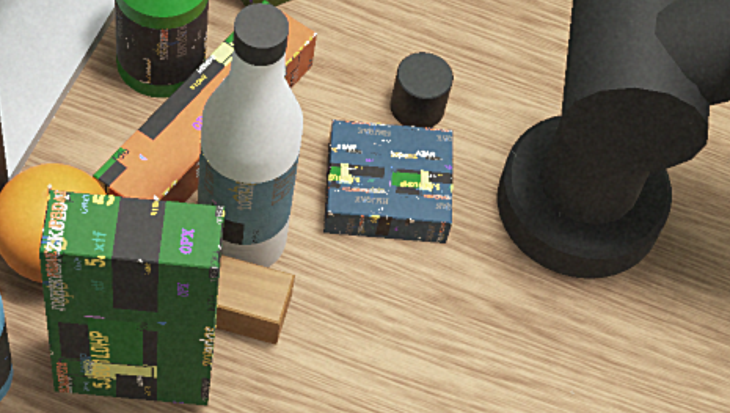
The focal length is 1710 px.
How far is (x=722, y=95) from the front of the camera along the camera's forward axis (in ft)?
3.213

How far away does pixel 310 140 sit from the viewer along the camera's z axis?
3.828 feet

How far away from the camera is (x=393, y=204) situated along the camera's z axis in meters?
1.115

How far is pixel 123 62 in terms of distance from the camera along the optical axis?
115.5cm

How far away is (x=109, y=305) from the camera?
94.8cm

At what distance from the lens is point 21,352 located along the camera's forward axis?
106.4 centimetres

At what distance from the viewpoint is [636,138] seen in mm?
1003

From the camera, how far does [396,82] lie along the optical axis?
115.8 centimetres

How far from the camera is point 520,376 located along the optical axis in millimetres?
1094
